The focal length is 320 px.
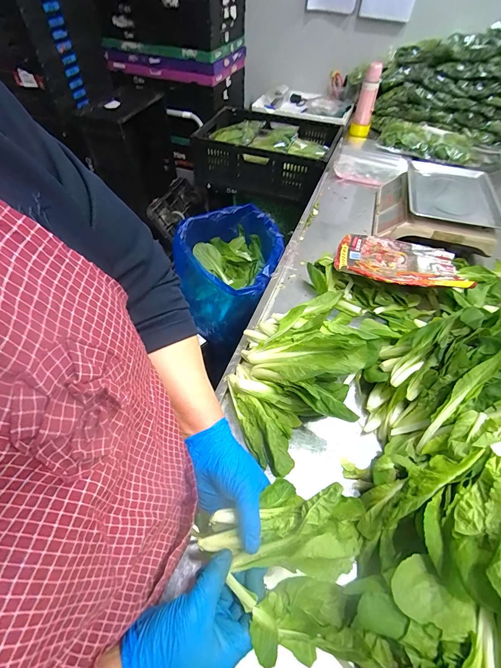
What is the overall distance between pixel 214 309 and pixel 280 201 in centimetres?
75.7

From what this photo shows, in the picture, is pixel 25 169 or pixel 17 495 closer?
pixel 17 495

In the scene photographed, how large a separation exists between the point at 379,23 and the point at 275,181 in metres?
0.742

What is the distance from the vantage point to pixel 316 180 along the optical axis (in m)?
1.292

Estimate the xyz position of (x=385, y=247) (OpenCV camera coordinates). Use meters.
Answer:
(0.385, -0.247, 0.903)

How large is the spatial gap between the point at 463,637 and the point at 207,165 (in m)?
1.626

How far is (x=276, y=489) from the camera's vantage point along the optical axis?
0.368 meters

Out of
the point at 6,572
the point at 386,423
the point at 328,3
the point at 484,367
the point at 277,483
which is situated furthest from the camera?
the point at 328,3

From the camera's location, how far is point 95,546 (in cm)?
19.3

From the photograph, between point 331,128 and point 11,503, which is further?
point 331,128

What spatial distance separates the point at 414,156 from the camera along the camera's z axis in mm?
1288

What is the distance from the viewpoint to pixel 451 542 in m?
0.348

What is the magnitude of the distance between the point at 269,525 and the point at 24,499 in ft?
0.852

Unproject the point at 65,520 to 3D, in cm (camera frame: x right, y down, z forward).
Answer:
(-10.1, 10.2, 17.3)

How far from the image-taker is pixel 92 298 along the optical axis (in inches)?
7.98

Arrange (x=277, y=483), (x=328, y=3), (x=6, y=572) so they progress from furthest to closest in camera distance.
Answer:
(x=328, y=3) → (x=277, y=483) → (x=6, y=572)

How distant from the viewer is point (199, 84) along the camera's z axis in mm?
1454

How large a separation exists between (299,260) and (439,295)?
1.211 feet

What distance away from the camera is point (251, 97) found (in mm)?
1722

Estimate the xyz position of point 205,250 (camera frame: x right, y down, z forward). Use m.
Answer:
(-0.140, -0.259, 0.982)

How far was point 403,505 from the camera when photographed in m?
0.406

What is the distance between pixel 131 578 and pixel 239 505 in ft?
0.383
